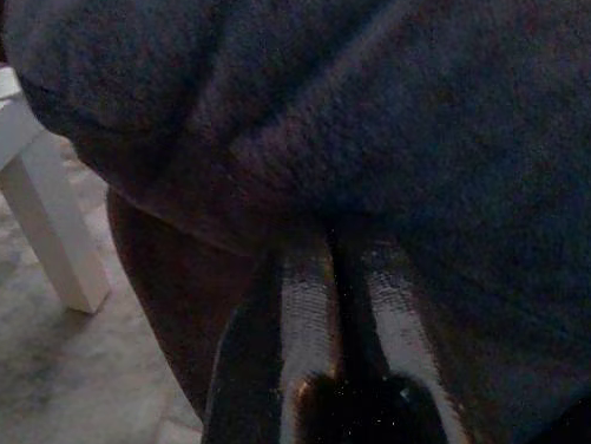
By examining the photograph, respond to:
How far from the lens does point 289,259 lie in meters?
0.080

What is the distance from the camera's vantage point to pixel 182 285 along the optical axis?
21.1cm

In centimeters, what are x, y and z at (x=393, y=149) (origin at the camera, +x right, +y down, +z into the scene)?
(1.8, -1.3, 8.6)

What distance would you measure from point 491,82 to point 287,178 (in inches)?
1.58

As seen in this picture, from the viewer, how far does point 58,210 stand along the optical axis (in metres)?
0.554

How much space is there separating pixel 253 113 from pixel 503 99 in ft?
0.147

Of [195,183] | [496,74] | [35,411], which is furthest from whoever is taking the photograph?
[35,411]

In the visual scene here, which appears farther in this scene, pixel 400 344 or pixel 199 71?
pixel 199 71

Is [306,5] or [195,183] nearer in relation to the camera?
[306,5]

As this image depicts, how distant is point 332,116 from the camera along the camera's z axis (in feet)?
0.278

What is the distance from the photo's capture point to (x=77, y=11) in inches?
3.55

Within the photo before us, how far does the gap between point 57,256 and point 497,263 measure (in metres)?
0.613

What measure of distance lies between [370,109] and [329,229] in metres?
0.024

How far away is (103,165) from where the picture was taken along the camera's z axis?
124 mm

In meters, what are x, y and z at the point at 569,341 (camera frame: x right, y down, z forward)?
(0.059, 0.026, 0.104)

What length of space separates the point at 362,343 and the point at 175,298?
175 mm

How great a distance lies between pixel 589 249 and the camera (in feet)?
0.293

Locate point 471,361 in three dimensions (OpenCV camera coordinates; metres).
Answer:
(0.023, 0.018, 0.063)

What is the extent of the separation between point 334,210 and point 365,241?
11 mm

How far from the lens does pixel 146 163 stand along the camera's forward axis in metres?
0.112

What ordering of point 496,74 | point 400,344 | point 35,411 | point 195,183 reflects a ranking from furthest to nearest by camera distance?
point 35,411, point 195,183, point 496,74, point 400,344

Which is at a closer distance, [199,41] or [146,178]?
[199,41]

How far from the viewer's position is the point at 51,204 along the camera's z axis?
0.538 m
